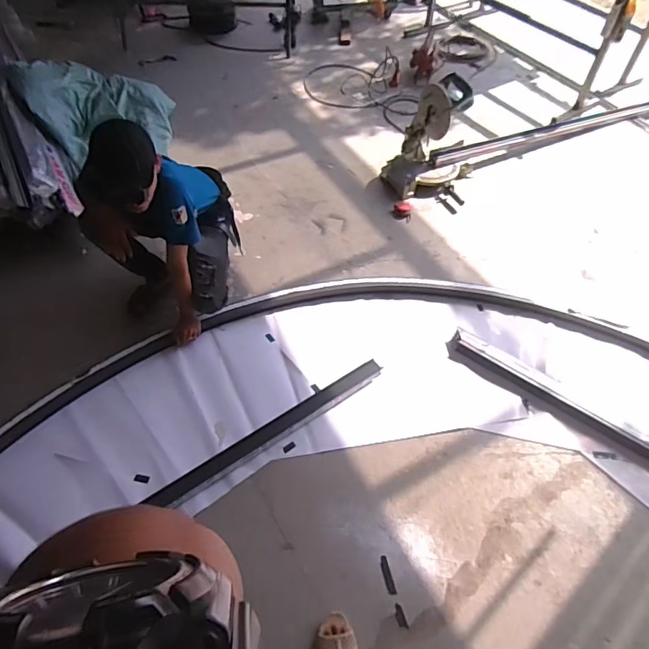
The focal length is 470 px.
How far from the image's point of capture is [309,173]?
2.68 m

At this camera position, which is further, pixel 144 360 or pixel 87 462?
pixel 144 360

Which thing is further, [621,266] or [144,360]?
[621,266]

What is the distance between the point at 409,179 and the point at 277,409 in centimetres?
146.8

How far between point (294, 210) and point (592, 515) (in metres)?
1.83

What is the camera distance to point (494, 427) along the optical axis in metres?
1.69

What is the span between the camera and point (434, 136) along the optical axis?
2.50 metres

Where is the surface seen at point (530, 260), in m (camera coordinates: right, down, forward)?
(0.985, -0.306, 2.260)

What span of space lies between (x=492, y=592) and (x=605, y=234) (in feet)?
5.86

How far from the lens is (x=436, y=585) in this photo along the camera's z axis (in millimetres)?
1380

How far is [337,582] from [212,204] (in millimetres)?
1407

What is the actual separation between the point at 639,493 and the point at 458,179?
1.71 metres

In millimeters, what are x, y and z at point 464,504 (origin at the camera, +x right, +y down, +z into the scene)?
(450, 581, 1523)

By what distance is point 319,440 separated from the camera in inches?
64.44

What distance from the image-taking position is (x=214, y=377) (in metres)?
1.80

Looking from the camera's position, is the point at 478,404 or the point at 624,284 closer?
the point at 478,404

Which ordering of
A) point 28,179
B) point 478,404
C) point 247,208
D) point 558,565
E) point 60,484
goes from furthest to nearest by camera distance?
1. point 247,208
2. point 28,179
3. point 478,404
4. point 60,484
5. point 558,565

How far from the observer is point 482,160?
104.29 inches

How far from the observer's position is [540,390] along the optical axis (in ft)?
5.65

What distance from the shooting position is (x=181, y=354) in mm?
1870

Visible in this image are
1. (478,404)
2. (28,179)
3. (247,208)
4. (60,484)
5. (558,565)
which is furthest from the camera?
(247,208)

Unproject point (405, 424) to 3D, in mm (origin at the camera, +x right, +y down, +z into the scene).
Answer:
(291, 360, 1696)

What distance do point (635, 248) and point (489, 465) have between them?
144.6 cm
